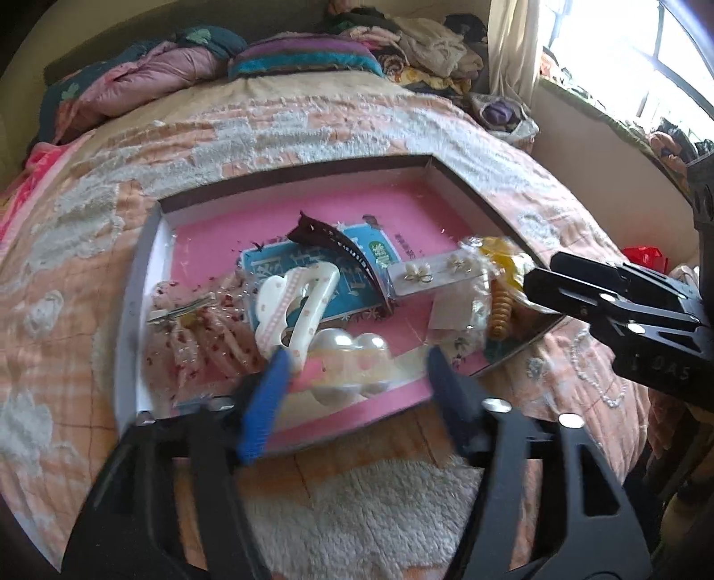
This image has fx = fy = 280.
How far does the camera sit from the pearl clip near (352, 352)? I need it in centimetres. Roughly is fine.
I'd estimate 13 centimetres.
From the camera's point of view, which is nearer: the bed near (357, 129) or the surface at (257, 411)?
The surface at (257, 411) is the nearer one.
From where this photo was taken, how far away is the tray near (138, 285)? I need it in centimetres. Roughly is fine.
Close to 15 centimetres.
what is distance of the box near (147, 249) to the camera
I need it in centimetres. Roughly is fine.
Its depth is about 18 centimetres.
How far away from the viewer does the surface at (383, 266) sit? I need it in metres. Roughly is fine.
Somewhere near 0.21 metres.
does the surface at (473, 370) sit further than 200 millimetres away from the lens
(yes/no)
no
